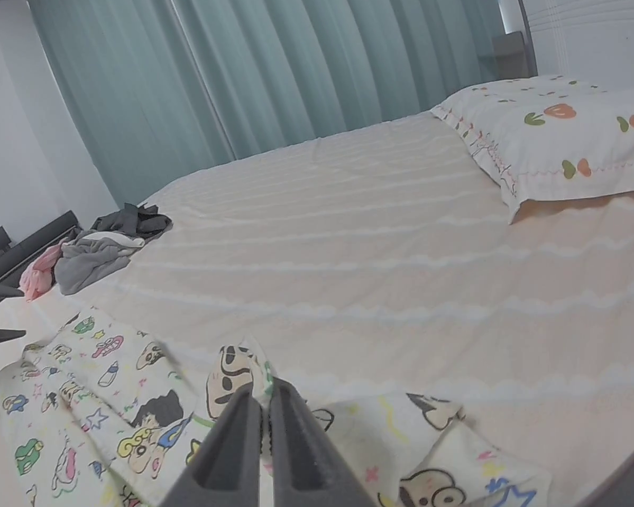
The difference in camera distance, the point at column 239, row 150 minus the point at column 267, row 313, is 134 cm.
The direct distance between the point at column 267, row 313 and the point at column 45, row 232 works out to 263 cm.
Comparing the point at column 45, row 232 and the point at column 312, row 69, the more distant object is the point at column 45, row 232.
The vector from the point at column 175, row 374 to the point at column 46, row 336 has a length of 42 cm.
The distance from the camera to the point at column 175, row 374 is 22 cm.
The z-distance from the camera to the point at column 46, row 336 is 36 cm.
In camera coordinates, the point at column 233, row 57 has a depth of 130 cm.
